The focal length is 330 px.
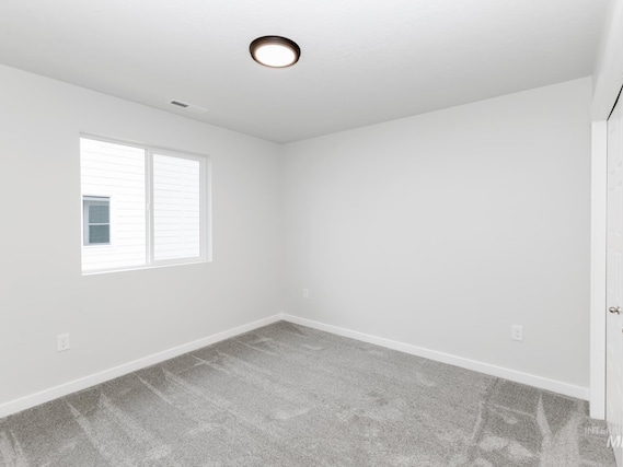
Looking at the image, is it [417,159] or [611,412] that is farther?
[417,159]

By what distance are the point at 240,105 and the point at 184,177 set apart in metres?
1.04

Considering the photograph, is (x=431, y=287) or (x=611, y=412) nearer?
(x=611, y=412)

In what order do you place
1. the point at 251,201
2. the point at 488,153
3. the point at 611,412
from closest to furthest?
the point at 611,412, the point at 488,153, the point at 251,201

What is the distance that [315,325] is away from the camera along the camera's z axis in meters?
4.16

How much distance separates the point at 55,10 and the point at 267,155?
8.80 feet

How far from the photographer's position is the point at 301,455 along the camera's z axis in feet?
6.26

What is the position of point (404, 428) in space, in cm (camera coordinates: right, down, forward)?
(61, 126, 214)

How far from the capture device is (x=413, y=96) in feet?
9.16

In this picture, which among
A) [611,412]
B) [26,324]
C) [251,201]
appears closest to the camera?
[611,412]

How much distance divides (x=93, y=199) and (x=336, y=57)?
2.35 metres

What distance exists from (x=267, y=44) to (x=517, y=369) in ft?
10.2

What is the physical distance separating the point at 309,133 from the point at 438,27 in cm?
226

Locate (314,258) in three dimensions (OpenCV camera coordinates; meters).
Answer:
(0.04, 0.32, 4.18)

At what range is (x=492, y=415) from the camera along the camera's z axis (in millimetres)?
2266

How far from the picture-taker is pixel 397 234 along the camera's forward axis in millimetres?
3417

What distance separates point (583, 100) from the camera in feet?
7.94

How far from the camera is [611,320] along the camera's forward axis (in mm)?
2015

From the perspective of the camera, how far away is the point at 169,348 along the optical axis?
3277mm

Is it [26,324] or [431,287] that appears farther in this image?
[431,287]

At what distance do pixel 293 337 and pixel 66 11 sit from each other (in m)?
3.33

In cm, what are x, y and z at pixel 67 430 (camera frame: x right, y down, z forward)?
(-156, 126, 214)

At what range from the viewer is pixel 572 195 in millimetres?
2480
